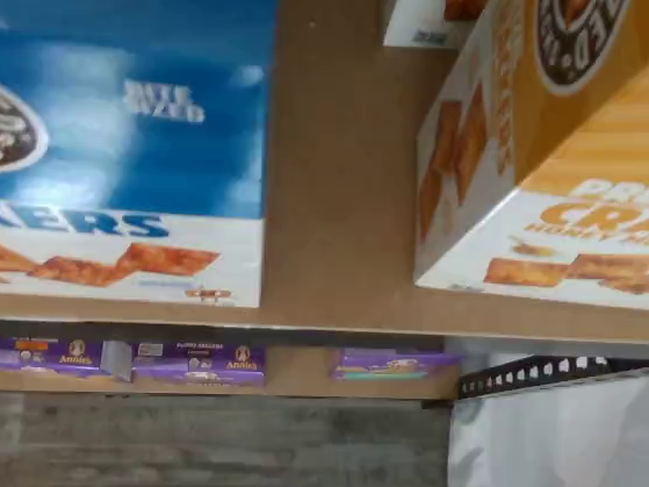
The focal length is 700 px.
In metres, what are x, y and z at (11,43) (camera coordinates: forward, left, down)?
(0.106, 0.047, -0.030)

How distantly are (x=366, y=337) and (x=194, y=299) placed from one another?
0.089 meters

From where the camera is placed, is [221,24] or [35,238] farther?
[35,238]

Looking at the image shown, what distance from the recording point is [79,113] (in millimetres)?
126

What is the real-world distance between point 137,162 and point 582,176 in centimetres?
10.6

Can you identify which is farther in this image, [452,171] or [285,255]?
[285,255]

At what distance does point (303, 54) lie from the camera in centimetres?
33.6

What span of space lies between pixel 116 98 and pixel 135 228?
7.4cm

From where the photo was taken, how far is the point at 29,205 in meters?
0.175

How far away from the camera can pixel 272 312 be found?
305 millimetres

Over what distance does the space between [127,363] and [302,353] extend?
0.758ft

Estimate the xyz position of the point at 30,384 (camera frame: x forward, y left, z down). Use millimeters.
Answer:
(912, 381, 182)

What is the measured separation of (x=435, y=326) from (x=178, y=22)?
230 millimetres

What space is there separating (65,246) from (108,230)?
2.6 cm

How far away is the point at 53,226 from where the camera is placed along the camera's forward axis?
7.50 inches

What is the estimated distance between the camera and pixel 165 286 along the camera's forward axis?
26.1 centimetres

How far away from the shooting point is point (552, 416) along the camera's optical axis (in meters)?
0.940

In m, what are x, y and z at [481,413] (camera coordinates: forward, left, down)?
(0.934, -0.210, 0.227)

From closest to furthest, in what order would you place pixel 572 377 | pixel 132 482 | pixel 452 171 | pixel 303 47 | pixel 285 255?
pixel 452 171 → pixel 285 255 → pixel 303 47 → pixel 572 377 → pixel 132 482

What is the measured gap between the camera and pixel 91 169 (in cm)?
15.1

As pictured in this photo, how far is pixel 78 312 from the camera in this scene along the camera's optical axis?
299 millimetres

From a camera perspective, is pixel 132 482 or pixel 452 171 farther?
pixel 132 482

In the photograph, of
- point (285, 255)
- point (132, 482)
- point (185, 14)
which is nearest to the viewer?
point (185, 14)
